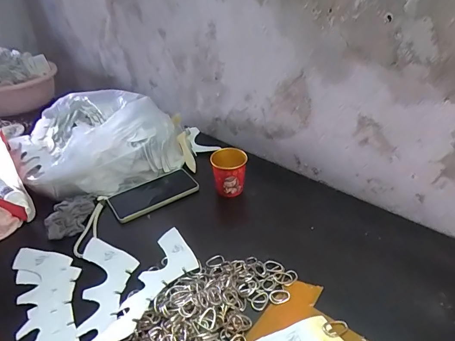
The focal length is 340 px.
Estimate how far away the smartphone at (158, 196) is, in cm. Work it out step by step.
Edges: (113, 212), (194, 178)
Actual size across the line of sight ≈ 17.3 cm
Size in the image = √((194 - 113)² + (212 - 178)²) = 88 px
Distance = focal length × actual size / size in the image = 340 × 17.3 / 88 = 66.8 cm
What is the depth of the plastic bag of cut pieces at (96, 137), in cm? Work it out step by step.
Edges: (13, 159), (177, 127)
Actual size across the line of sight ≈ 36.2 cm
Size in the image = √((177 - 13)² + (159 - 127)²) = 167 px
Distance = focal length × actual size / size in the image = 340 × 36.2 / 167 = 73.7 cm
